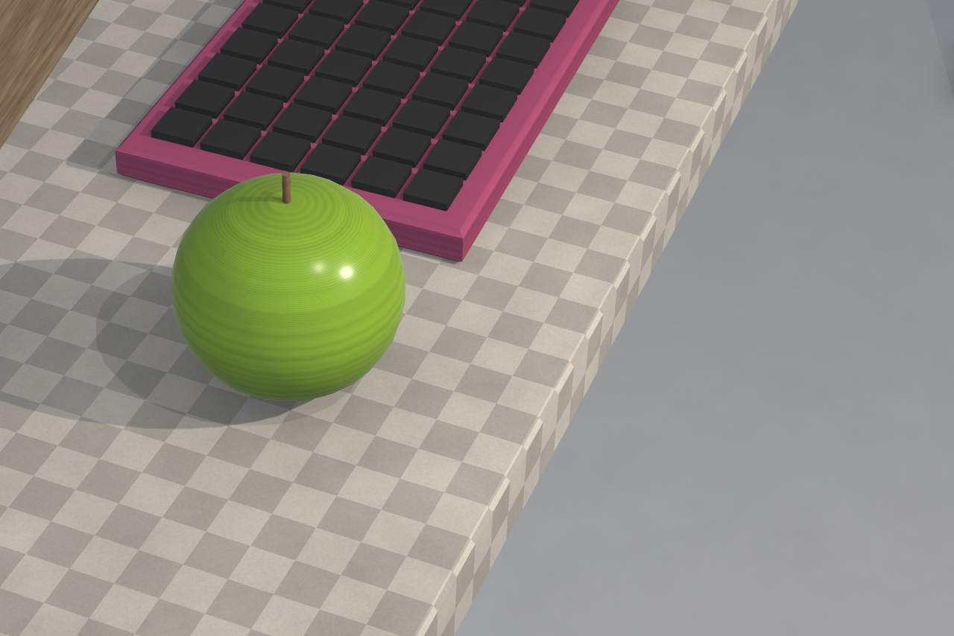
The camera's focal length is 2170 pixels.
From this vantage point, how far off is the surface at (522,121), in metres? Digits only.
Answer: 0.780
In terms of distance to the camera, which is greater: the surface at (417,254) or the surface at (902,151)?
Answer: surface at (902,151)
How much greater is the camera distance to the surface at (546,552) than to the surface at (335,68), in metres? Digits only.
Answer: 0.830
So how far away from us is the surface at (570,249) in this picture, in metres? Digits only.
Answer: 0.746
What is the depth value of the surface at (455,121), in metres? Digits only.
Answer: 0.772
